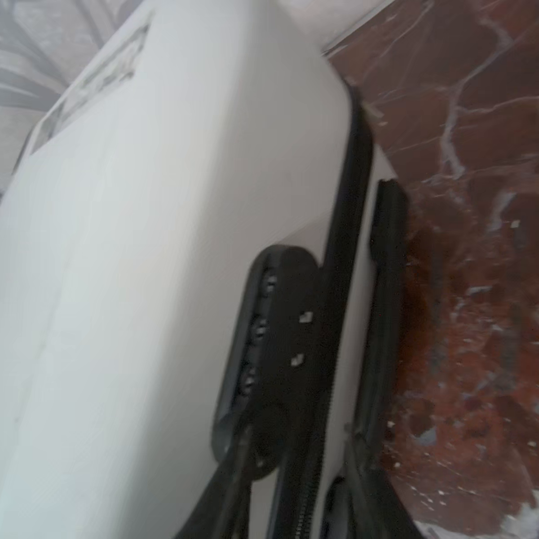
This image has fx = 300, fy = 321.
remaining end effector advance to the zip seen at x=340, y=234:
6.9 cm.
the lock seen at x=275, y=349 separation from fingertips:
2.8 cm.
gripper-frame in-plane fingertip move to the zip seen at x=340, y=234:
2.3 cm to the right, 3.9 cm up.
